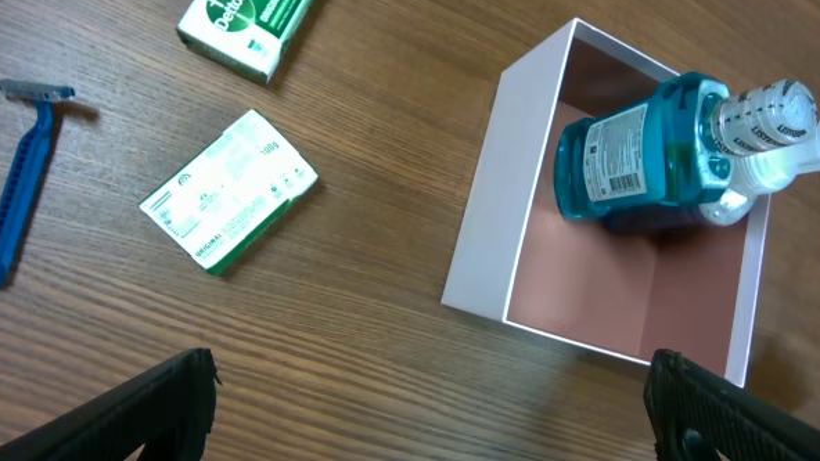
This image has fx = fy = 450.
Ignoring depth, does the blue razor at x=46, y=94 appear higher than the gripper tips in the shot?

Yes

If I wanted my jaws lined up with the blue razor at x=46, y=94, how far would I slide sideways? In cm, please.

Left 20.9 cm

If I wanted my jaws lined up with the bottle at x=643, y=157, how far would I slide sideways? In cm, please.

Right 12.9 cm

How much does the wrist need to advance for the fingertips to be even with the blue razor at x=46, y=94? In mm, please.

173 mm

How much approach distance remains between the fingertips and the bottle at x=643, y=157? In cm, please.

19.1 cm

